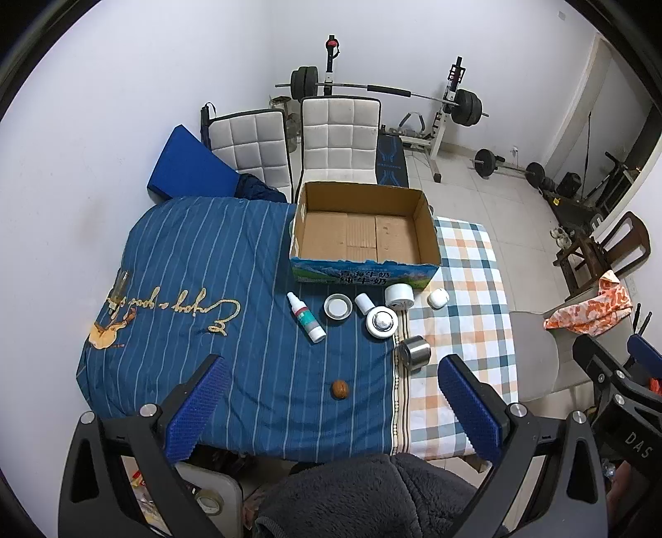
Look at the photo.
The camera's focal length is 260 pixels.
pixel of the steel cup: (414,353)
the cardboard box distance from lens: 55.7 centimetres.
spray bottle pixel: (306,318)
walnut (x, y): (340,389)
